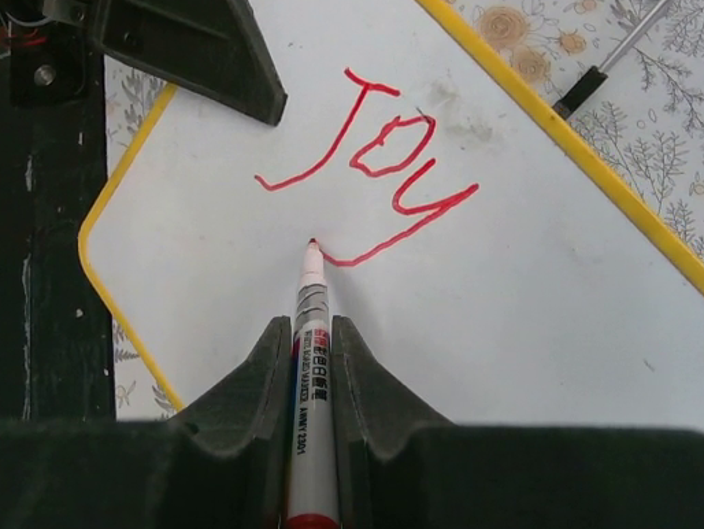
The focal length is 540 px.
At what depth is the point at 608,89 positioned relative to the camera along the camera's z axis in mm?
419

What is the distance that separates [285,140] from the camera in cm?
20.3

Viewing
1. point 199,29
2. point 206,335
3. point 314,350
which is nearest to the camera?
point 314,350

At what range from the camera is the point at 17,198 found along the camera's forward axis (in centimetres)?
42.8

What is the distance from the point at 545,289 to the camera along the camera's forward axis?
0.169 metres

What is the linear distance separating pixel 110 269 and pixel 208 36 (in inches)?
4.75

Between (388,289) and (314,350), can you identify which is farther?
(388,289)

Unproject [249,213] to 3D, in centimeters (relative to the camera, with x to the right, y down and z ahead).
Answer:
(-4.1, -2.1, 21.4)

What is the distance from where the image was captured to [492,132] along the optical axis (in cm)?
17.0

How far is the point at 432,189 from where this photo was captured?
0.594 ft

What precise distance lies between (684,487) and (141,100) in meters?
0.478

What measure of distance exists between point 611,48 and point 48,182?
0.465 metres

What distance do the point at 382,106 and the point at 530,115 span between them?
1.91 inches

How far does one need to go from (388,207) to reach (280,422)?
0.376 ft

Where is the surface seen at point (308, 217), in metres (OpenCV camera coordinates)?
(-0.016, -0.018, 0.203)

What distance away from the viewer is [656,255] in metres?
0.156

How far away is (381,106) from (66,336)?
1.088 ft

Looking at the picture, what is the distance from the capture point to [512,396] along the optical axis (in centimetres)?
17.7

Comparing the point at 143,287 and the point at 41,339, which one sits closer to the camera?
the point at 143,287

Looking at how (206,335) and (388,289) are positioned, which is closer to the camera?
(388,289)

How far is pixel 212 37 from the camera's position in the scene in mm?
198

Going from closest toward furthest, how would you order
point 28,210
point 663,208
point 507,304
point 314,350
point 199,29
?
point 314,350, point 507,304, point 199,29, point 663,208, point 28,210

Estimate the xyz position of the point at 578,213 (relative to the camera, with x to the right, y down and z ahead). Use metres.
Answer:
(0.067, -0.015, 0.163)
